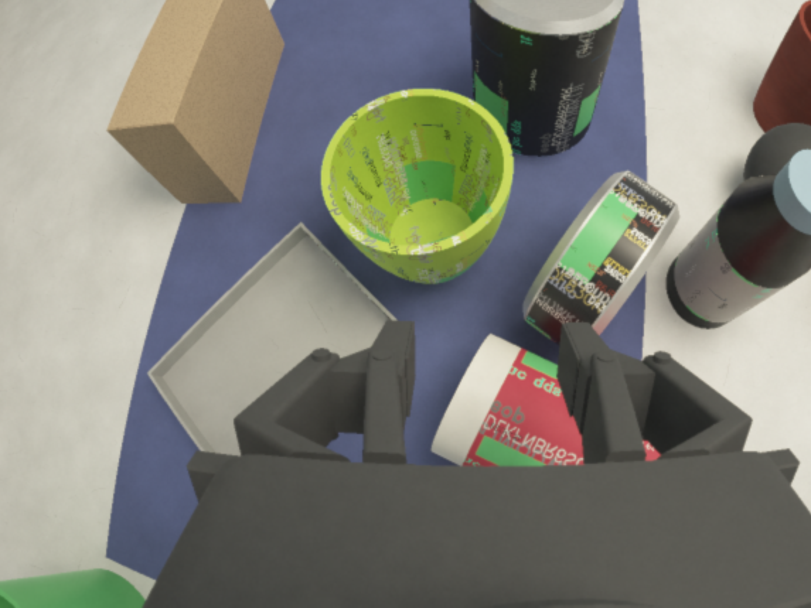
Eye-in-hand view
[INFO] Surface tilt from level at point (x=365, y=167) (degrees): 82°
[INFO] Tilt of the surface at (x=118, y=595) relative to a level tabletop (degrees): 88°
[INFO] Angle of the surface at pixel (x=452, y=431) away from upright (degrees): 52°
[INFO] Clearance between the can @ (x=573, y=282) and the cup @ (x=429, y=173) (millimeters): 26 millimetres
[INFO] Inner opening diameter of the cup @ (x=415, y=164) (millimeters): 74 millimetres
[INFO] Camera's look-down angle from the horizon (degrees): 72°
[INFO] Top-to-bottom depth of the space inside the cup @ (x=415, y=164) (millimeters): 77 millimetres
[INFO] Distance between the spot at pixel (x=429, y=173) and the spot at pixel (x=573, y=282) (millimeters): 115 millimetres
